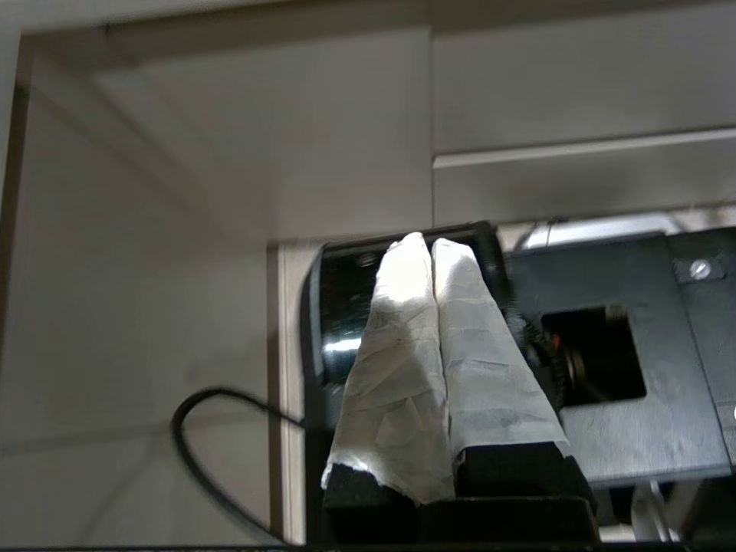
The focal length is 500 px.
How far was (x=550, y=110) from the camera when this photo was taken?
0.586 m

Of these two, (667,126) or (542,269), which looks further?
(667,126)

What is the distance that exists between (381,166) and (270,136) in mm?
175

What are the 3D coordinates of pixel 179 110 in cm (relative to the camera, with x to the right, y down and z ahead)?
(-21.2, -18.8, 57.4)

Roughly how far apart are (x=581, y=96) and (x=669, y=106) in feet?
0.375

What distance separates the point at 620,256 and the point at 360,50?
0.310m

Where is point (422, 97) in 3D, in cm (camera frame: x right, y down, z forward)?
(6.2, -20.0, 56.3)

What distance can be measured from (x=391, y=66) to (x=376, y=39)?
4.4 cm

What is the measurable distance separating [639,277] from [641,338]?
0.039 metres

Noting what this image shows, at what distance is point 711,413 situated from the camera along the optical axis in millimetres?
285

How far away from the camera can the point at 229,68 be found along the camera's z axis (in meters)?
0.505

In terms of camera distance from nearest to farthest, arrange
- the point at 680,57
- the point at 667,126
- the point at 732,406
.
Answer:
the point at 732,406, the point at 680,57, the point at 667,126

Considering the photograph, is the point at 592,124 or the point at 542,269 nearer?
the point at 542,269

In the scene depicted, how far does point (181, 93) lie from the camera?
54.1cm

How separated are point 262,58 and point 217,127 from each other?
15.0 cm

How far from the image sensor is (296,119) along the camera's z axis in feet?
1.958

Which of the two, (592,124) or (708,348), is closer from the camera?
(708,348)

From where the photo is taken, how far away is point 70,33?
45.1 cm

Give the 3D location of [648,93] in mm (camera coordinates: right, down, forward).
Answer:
(313, -204, 551)

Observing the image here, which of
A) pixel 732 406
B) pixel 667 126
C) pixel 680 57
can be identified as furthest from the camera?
pixel 667 126

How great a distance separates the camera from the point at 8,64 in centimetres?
43.8

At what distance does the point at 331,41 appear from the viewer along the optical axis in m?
0.466

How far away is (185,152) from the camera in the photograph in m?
0.671
